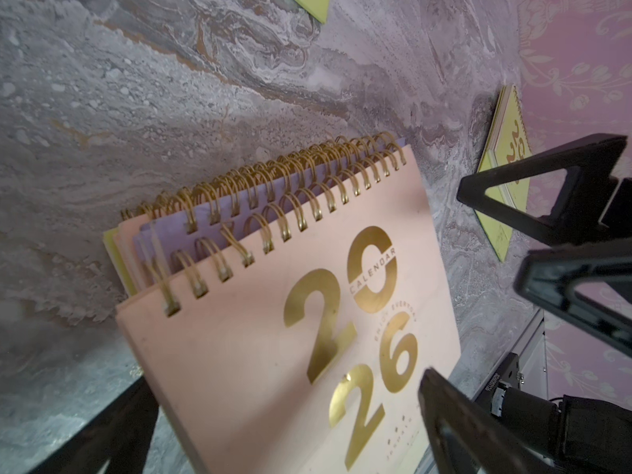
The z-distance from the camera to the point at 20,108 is 9cm.
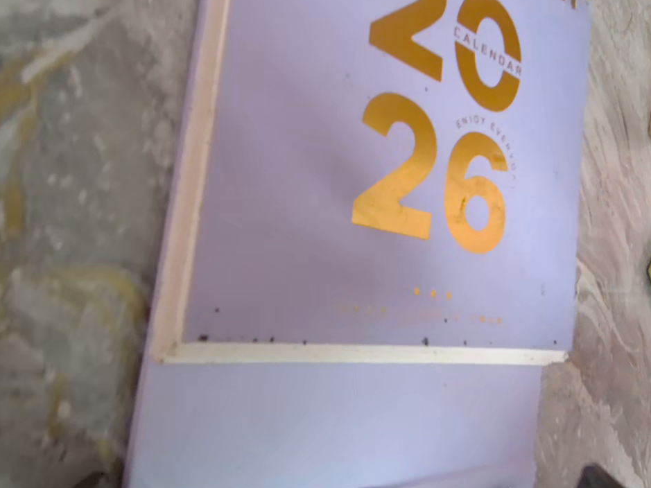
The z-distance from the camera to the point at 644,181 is 25cm.
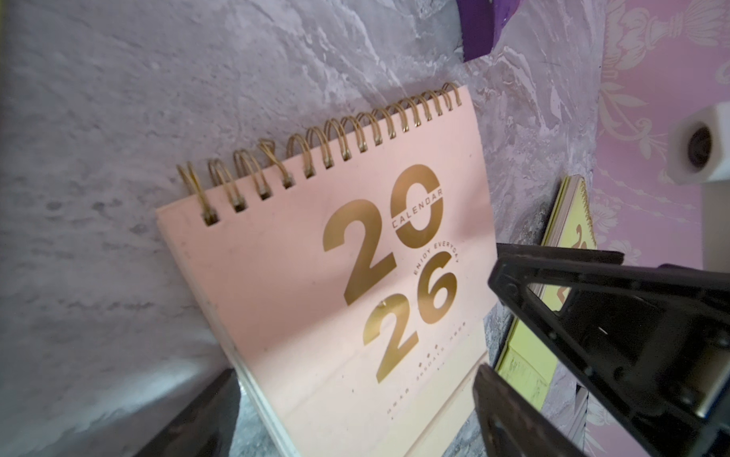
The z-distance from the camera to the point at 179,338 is 9cm.
